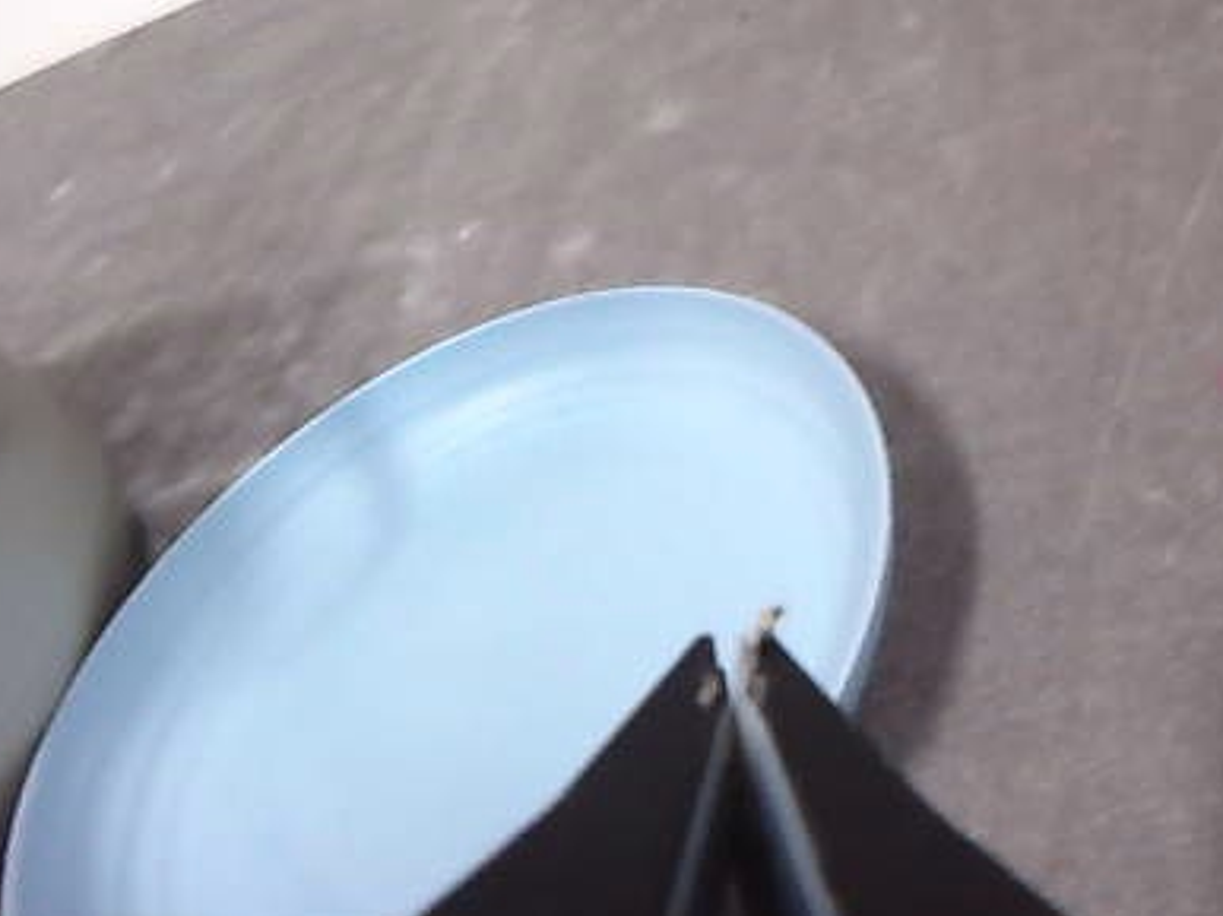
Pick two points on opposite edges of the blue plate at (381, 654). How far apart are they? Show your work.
Actual size ~ 19.9 cm
Opposite edges: (11, 847), (870, 405)
Size in pixels = sqrt((870 - 11)**2 + (847 - 405)**2) = 966 px
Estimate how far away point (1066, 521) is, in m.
0.27
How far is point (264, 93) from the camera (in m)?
0.66
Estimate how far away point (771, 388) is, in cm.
32.0
